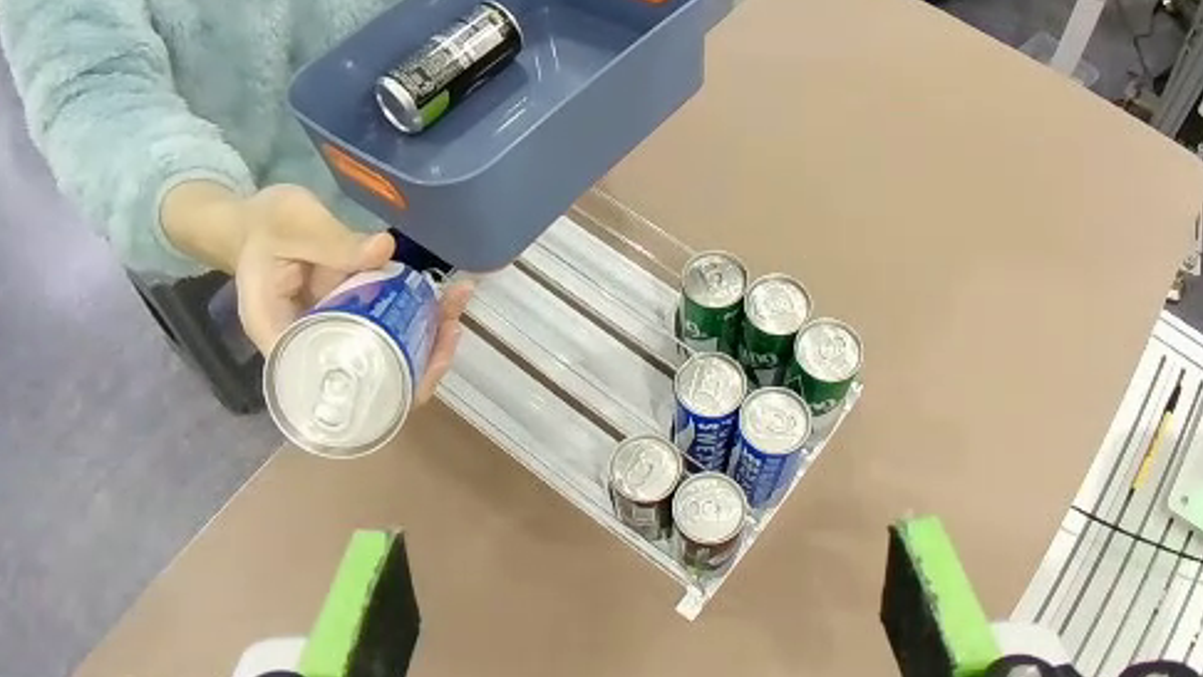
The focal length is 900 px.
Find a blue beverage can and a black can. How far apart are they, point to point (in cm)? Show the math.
Blue beverage can: pixel (710, 380), depth ≈ 63.6 cm
Black can: pixel (417, 92), depth ≈ 63.4 cm
Gap across the image ≈ 29.9 cm
Depth gap = 63.6 - 63.4 = 0.2 cm
Straight-line distance = sqrt(gap across the image^2 + depth gap^2) = sqrt(29.9^2 + 0.2^2) = 29.9 cm
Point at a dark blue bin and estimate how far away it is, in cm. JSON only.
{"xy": [643, 55], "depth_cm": 60.1}
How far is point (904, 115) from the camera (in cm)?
96.1
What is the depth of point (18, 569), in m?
1.492
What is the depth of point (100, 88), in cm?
51.2
